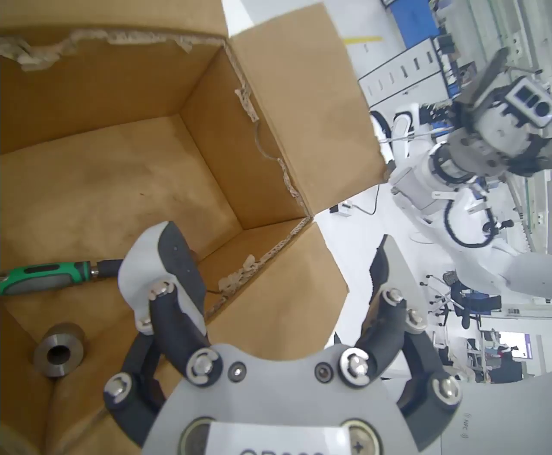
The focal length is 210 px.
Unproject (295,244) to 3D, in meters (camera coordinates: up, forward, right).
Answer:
(-0.020, 0.242, 0.017)

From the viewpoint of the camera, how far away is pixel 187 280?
94 mm

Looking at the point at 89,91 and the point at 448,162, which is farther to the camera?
the point at 448,162

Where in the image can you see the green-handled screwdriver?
[47,277]

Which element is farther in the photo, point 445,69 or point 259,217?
point 445,69

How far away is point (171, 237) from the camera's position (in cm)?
10.0

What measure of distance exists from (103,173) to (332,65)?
0.301 metres

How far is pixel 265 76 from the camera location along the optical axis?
8.59 inches

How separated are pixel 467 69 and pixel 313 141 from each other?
8.119m

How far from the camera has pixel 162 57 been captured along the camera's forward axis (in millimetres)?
188

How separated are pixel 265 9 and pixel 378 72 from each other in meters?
1.483

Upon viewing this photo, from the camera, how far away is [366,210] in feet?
7.064

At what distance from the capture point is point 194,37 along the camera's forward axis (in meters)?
0.186

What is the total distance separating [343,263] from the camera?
1.743m

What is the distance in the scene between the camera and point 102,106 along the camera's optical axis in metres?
0.210

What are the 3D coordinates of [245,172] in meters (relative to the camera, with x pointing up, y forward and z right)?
(0.079, 0.293, -0.051)

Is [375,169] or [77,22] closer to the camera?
[77,22]

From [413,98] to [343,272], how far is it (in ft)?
7.113
